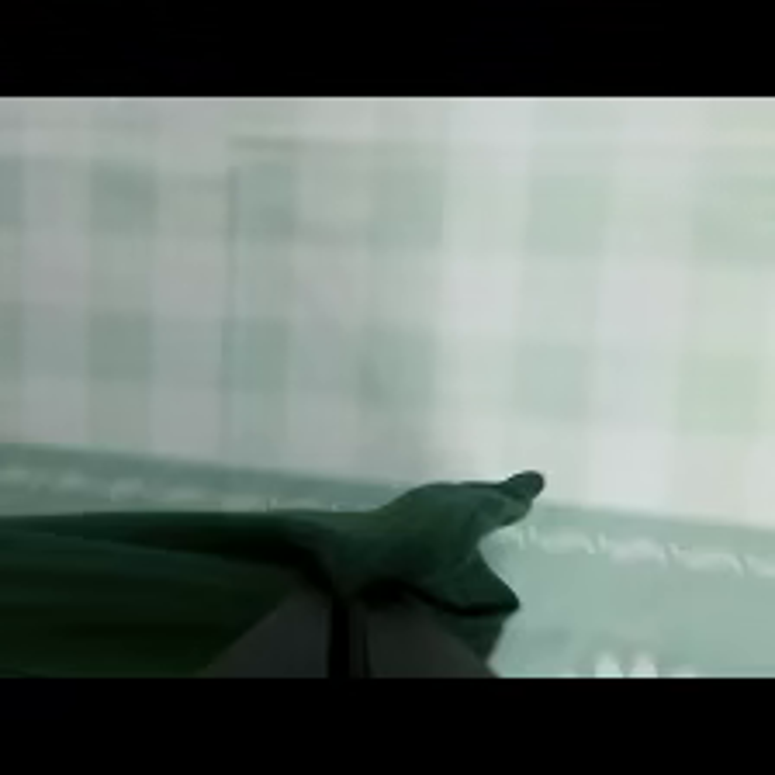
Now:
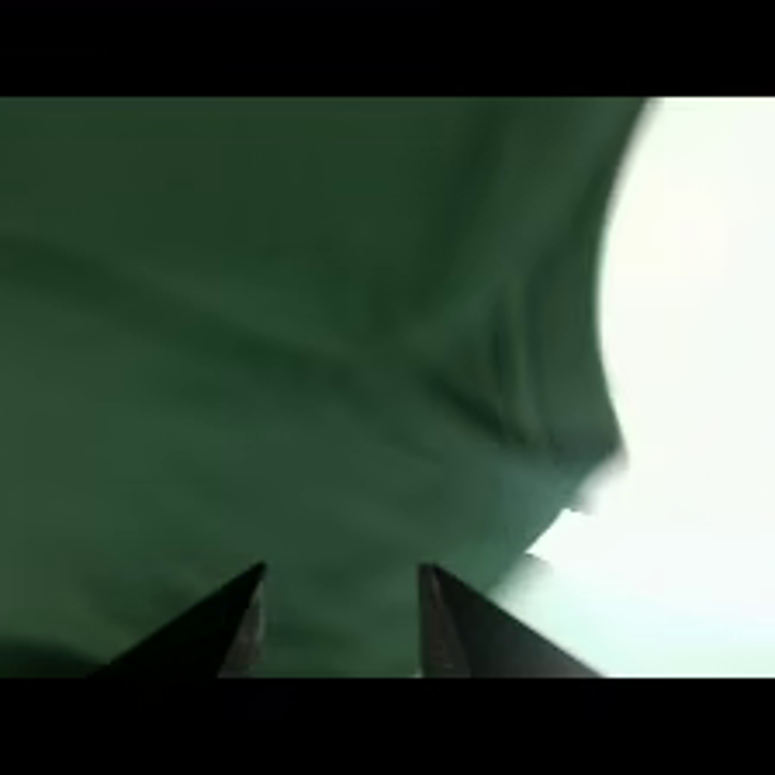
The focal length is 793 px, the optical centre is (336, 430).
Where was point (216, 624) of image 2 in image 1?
on the gripper
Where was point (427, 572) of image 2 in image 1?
on the gripper
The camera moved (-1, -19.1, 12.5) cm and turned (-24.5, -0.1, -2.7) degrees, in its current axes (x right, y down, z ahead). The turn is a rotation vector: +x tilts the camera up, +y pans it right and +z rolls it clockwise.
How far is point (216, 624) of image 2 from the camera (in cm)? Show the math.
In image 1: it moves with the camera, so can't triangulate
Depth by eye ≈ 15.4 cm
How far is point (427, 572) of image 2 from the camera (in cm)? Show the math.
In image 1: it moves with the camera, so can't triangulate
Depth by eye ≈ 18.9 cm
